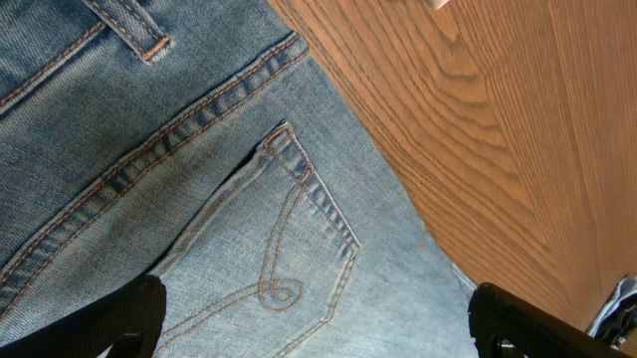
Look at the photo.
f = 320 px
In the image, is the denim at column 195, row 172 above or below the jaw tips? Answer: above
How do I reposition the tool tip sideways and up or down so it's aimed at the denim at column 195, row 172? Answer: 5.9 centimeters left / 0.7 centimeters up
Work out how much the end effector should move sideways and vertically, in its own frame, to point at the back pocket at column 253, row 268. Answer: 3.9 centimeters left / 6.2 centimeters down
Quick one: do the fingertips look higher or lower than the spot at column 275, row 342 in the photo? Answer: higher
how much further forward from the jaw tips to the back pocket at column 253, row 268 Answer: 8.1 centimeters
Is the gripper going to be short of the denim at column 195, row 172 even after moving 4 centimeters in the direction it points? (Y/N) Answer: Y
